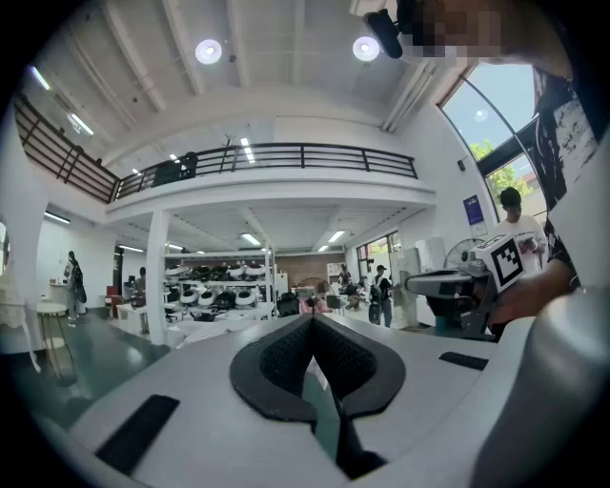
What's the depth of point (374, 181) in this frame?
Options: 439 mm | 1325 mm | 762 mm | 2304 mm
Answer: 2304 mm
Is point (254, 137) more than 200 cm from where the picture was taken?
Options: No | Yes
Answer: Yes
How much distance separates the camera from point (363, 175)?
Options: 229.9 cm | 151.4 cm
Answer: 229.9 cm
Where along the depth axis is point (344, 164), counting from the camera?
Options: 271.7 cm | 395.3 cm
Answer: 271.7 cm
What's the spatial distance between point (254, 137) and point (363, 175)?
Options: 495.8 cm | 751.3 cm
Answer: 495.8 cm
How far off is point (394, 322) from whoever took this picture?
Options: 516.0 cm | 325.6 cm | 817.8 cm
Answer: 325.6 cm
